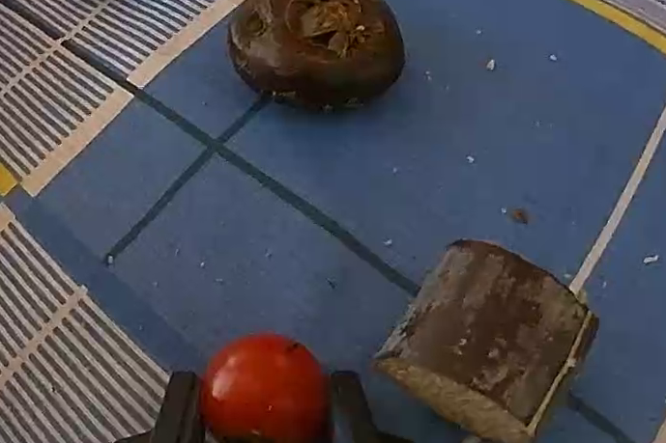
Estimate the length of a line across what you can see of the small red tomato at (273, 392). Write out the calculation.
True size ~ 2.5 cm
Edge pixels: (212, 433), (318, 363)
Apparent size = sqrt((318 - 212)**2 + (433 - 363)**2) = 127 px
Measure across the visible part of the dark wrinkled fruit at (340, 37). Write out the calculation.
True size ~ 4.5 cm
Edge pixels: (229, 37), (401, 37)
Apparent size = 401 - 229 = 172 px
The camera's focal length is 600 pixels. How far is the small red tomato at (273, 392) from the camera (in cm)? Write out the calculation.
Distance = focal length * true size / apparent size = 600 * 2.5 / 127 = 11.8 cm
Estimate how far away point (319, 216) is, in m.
0.143
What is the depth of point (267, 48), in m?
0.145
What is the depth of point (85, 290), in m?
0.146
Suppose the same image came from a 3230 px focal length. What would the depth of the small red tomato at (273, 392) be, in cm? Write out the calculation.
Distance = focal length * true size / apparent size = 3230 * 2.5 / 127 = 63.6 cm
